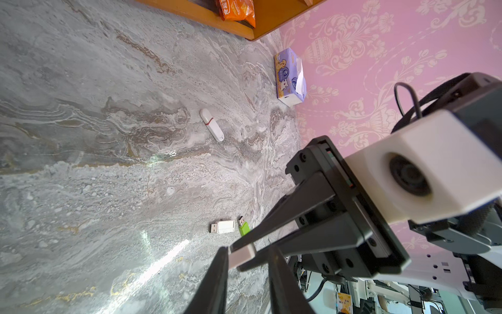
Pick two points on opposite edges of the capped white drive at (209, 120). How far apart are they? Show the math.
Actual span ≈ 5.8 cm
Edges: (202, 109), (221, 141)
Span in pixels = √((221 - 202)² + (141 - 109)²) = 37 px
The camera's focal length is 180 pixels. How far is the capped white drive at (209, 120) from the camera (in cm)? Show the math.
Distance = focal length × actual span / span in pixels = 180 × 5.8 / 37 = 28.2 cm
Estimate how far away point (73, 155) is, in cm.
15.4
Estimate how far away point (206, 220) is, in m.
0.267
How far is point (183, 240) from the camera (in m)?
0.232
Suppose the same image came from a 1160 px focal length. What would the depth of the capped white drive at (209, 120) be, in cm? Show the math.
Distance = focal length × actual span / span in pixels = 1160 × 5.8 / 37 = 181.8 cm
